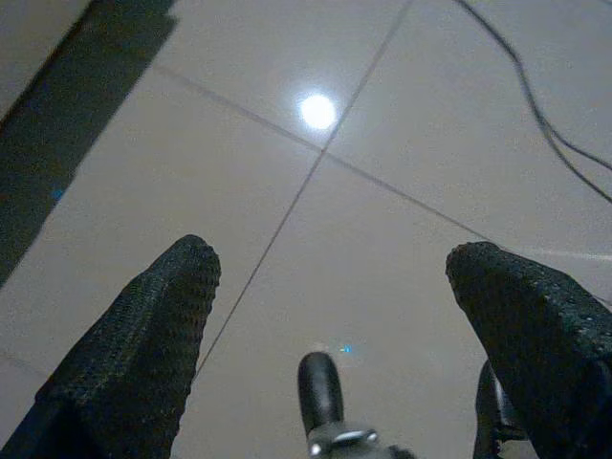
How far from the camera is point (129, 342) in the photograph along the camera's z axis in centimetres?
6.3

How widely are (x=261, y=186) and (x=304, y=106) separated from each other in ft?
0.572

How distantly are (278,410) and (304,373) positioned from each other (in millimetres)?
84

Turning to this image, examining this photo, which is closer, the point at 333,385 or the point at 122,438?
the point at 122,438

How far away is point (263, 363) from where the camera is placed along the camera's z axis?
656 mm

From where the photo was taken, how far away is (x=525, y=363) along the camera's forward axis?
2.89 inches

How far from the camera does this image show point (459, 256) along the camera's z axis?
0.323 ft

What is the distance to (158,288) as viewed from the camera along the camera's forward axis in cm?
7.5

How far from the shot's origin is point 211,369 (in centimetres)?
64.9

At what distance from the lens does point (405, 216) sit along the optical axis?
70.4 centimetres

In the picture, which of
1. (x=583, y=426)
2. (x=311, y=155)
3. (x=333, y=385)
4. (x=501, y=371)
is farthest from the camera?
(x=311, y=155)

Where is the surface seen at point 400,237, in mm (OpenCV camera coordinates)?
(165, 15, 698)

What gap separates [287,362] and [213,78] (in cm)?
55.0

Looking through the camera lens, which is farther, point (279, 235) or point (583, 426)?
point (279, 235)

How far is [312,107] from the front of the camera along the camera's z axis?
2.396 feet

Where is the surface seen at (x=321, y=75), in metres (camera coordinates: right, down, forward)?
(0.026, -0.304, 0.758)

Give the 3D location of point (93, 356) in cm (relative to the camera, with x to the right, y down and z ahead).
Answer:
(-3.4, 2.0, 6.1)

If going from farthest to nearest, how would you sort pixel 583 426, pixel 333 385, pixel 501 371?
1. pixel 333 385
2. pixel 501 371
3. pixel 583 426

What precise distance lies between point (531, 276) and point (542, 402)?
22 millimetres

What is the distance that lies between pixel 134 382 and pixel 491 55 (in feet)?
2.951

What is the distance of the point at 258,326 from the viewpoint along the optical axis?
0.666 meters

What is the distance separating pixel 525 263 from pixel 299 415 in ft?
2.099

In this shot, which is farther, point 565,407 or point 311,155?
point 311,155
